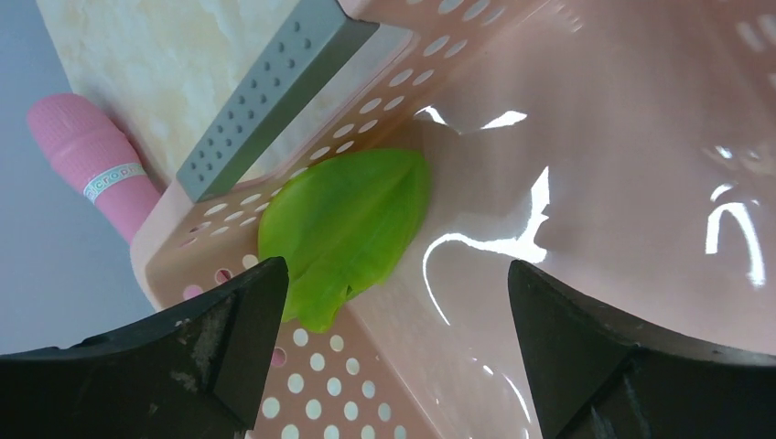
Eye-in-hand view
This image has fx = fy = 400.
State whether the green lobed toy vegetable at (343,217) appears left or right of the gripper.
left
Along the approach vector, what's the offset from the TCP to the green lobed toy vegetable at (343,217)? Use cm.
1.4 cm
